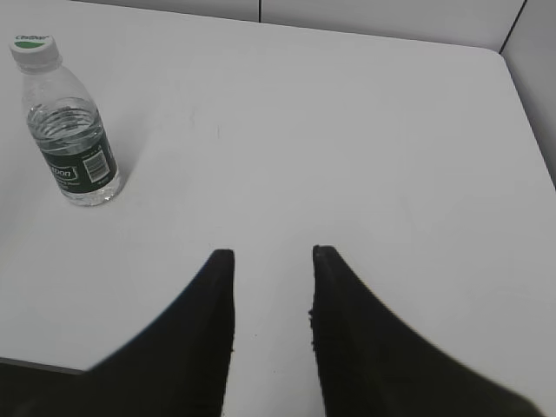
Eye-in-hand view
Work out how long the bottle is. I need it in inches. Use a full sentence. The estimate for the length of the bottle is 6.4 inches.
